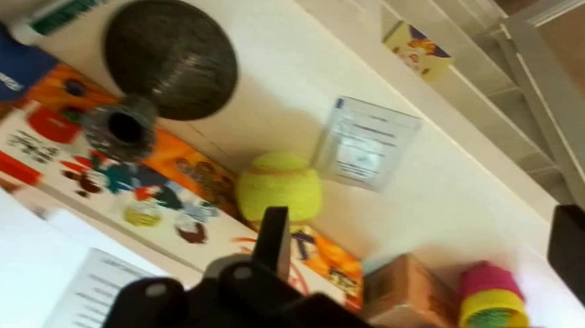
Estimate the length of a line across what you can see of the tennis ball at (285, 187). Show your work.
Physical size ≈ 6.1 cm
Edges: (236, 187), (321, 187)
Size in pixels = 321 - 236 = 85 px
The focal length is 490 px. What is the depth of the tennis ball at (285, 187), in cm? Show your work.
Distance = focal length * physical size / size in pixels = 490 * 6.1 / 85 = 35.2 cm
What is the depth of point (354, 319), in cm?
9.2
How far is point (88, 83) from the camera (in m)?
0.35
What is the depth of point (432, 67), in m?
0.75
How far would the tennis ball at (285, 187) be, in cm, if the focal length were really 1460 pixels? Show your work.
Distance = focal length * physical size / size in pixels = 1460 * 6.1 / 85 = 104.8 cm
